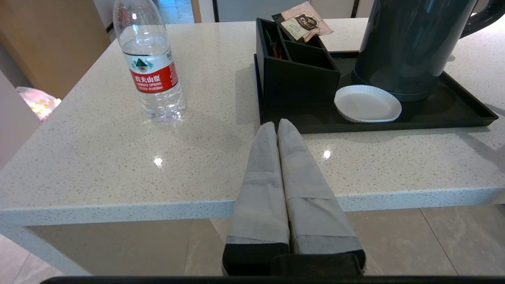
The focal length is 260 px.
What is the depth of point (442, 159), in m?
0.344
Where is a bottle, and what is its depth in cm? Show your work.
Pixel: (139, 25)
Edge pixels: (128, 64), (171, 52)
Size in the image = sqrt((171 - 128)^2 + (64 - 52)^2) = 45 px
True size ≈ 5.8 cm
Depth = focal length * true size / size in the image = 260 * 5.8 / 45 = 33.5 cm
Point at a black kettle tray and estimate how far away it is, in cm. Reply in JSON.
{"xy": [451, 109], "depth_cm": 41.6}
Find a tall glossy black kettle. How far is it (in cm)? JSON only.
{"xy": [416, 28], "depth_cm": 36.3}
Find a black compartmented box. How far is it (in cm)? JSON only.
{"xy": [298, 82], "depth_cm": 39.4}
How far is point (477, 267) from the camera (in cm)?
105.3
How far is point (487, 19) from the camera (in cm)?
39.6
